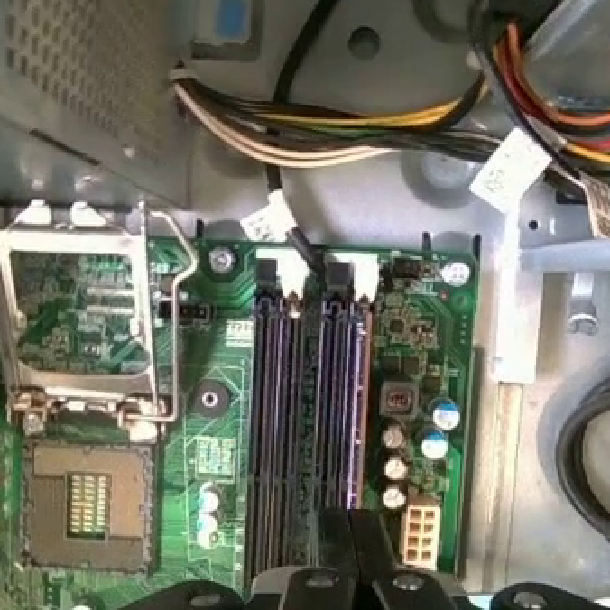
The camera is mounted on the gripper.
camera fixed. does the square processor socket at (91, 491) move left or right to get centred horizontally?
right

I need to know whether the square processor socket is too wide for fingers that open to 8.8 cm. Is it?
no

